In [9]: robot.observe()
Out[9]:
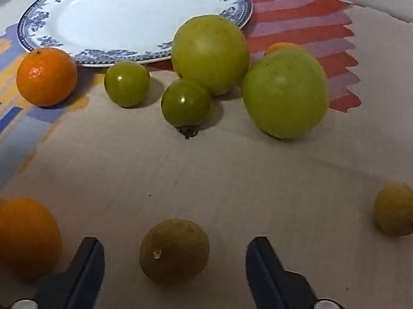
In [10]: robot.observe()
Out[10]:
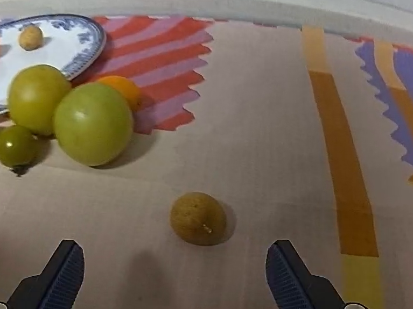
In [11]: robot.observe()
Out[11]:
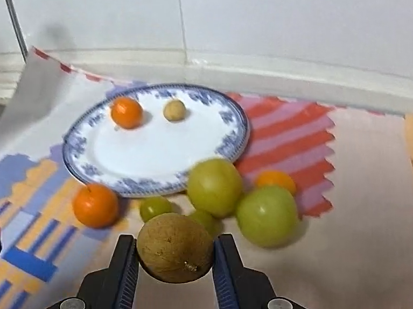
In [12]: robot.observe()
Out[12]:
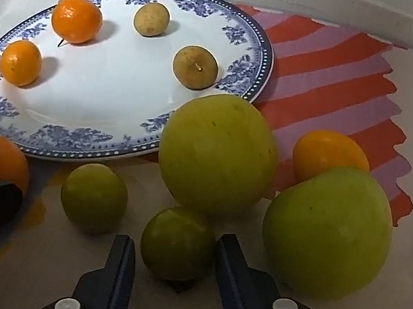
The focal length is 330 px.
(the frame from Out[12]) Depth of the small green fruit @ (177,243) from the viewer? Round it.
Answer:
Roughly 0.11 m.
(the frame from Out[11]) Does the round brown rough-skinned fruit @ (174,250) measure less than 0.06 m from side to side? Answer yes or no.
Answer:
Yes.
